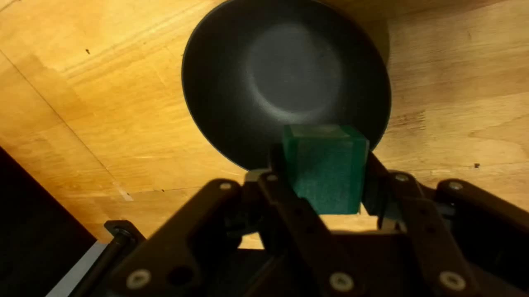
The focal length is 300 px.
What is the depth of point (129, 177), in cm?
50.6
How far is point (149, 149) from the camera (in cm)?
44.5
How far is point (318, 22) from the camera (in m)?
0.24
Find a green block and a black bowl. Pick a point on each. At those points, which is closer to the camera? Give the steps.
Green block: at (325, 149), depth: about 14.0 cm
Black bowl: at (283, 67), depth: about 28.5 cm
Compare the depths: 14.0 < 28.5
Closer to the camera: green block
